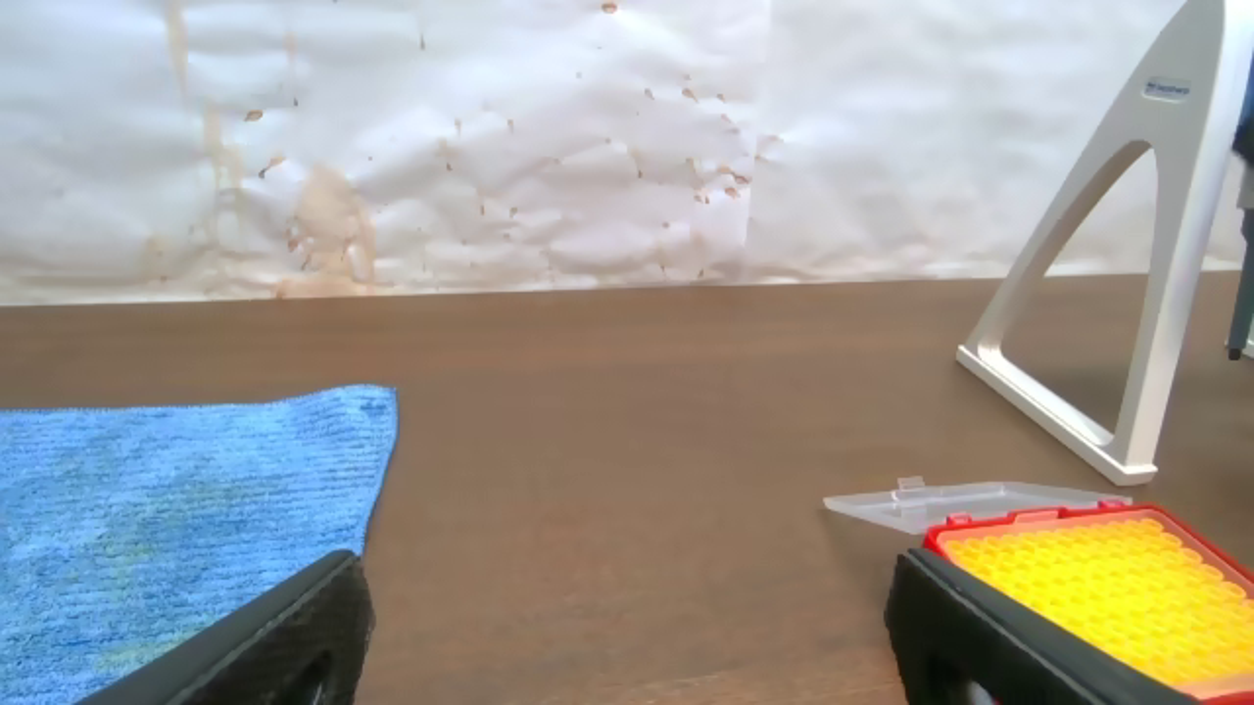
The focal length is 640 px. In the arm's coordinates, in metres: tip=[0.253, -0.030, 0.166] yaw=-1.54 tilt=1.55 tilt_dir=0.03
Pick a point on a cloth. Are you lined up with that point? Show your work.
Cloth: at (187, 492)
Going straight down, the gripper lands: below the image
Offset right in the image ≈ -0.238 m
Offset up in the image ≈ 0.186 m
Image right, in the arm's axes = (cos(yaw), sin(yaw)) = (cos(-1.54), sin(-1.54)) = (0.031, -1.000)
Image up, in the arm's axes = (-sin(yaw), cos(yaw)) = (1.000, 0.031)
Move = offset right × image right + offset up × image up = -0.238 × (0.031, -1.000) + 0.186 × (1.000, 0.031) = (0.179, 0.244) m
New position = tip + move = (0.253, -0.030) + (0.179, 0.244) = (0.432, 0.214) m
Distance to move = √(0.179² + 0.244²) = 0.303 m
Lined up (within 0.02 m)? 0.303 ≥ 0.02, so no
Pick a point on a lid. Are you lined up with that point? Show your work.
Lid: at (961, 502)
Going straight down, the gripper lands: below the image
Offset right in the image ≈ 0.201 m
Offset up in the image ≈ 0.235 m
Image right, in the arm's axes = (cos(yaw), sin(yaw)) = (cos(-1.54), sin(-1.54)) = (0.031, -1.000)
Image up, in the arm's axes = (-sin(yaw), cos(yaw)) = (1.000, 0.031)
Move = offset right × image right + offset up × image up = 0.201 × (0.031, -1.000) + 0.235 × (1.000, 0.031) = (0.241, -0.194) m
New position = tip + move = (0.253, -0.030) + (0.241, -0.194) = (0.494, -0.224) m
Distance to move = √(0.241² + (-0.194)²) = 0.309 m
Lined up (within 0.02 m)? 0.309 ≥ 0.02, so no
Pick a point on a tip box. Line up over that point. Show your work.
Tip box: at (1098, 590)
Going straight down, the gripper lands: below the image
Offset right in the image ≈ 0.193 m
Offset up in the image ≈ 0.122 m
Image right, in the arm's axes = (cos(yaw), sin(yaw)) = (cos(-1.54), sin(-1.54)) = (0.031, -1.000)
Image up, in the arm's axes = (-sin(yaw), cos(yaw)) = (1.000, 0.031)
Move = offset right × image right + offset up × image up = 0.193 × (0.031, -1.000) + 0.122 × (1.000, 0.031) = (0.128, -0.189) m
New position = tip + move = (0.253, -0.030) + (0.128, -0.189) = (0.381, -0.219) m
Distance to move = √(0.128² + (-0.189)²) = 0.228 m
Lined up already (within 0.02 m)? 0.228 ≥ 0.02, so no
